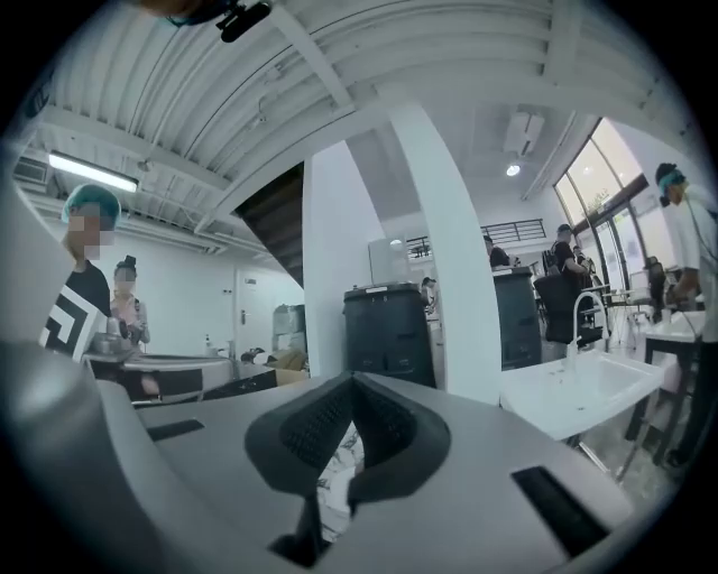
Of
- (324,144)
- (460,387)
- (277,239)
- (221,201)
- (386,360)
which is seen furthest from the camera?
(277,239)

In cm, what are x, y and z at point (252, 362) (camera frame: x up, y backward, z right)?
(-94.4, -189.3, -130.3)

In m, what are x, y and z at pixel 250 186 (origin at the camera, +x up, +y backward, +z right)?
(1.151, -1.546, -1.155)

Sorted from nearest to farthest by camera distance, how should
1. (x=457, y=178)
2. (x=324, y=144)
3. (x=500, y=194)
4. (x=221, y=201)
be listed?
(x=457, y=178)
(x=324, y=144)
(x=221, y=201)
(x=500, y=194)

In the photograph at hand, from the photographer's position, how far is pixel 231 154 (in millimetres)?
1272

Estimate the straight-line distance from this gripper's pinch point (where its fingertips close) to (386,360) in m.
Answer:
0.97

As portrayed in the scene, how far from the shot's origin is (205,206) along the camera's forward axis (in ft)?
5.83

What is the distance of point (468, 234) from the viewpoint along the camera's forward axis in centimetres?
56.8

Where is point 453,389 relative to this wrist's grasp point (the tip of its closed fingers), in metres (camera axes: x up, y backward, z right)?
(-0.330, -0.430, 0.387)

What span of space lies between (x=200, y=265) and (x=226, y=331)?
4.393 feet

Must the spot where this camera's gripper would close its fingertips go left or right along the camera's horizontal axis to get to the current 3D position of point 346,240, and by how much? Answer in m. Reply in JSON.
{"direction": "left", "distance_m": 0.079}

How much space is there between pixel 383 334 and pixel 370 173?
5.11 meters

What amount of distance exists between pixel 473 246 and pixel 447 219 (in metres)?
0.15

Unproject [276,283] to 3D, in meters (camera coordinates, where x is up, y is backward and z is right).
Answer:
(0.164, -4.081, -1.974)

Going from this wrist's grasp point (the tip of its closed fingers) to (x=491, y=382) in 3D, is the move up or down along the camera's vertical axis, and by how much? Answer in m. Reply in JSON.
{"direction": "down", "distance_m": 0.293}

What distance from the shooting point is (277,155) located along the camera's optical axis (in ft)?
4.11

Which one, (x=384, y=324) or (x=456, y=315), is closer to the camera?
(x=456, y=315)

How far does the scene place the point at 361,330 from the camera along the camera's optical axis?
1.05 meters

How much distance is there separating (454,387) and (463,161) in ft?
18.14

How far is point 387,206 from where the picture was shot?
5.32 meters

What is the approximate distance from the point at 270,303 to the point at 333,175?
3231 mm

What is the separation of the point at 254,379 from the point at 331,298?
2.525ft

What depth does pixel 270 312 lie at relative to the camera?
379.0cm

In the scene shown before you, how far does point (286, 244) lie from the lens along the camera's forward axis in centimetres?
249.2

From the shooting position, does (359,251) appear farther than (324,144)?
Yes

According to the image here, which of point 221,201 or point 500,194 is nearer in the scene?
point 221,201

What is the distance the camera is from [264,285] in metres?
3.73
